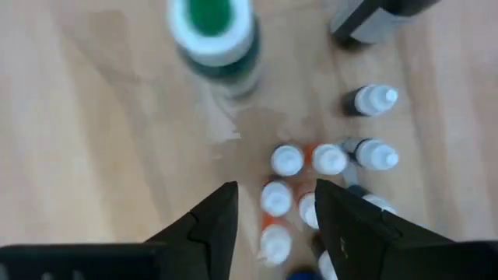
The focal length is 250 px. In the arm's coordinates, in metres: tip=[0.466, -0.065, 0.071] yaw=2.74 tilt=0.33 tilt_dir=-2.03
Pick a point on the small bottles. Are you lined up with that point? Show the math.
Small bottles: at (288, 159)
Where the gripper would land: (263, 165)
Error right in the picture: about 0.016 m
Error up in the picture: about 0.007 m
Picture right, in the arm's axes = (cos(yaw), sin(yaw)) = (cos(2.74), sin(2.74)) = (-0.920, 0.391)
Picture up, in the arm's axes = (-sin(yaw), cos(yaw)) = (-0.391, -0.920)
Move = error right * picture right + error up * picture up = 0.016 * (-0.920, 0.391) + 0.007 * (-0.391, -0.920) = (-0.017, 0.000) m
New position = tip + move = (0.466, -0.065) + (-0.017, 0.000) = (0.449, -0.065) m
Length of the move = sqrt((-0.017)^2 + 0.000^2) = 0.017 m
Lined up (within 0.02 m)? 0.017 < 0.02, so yes
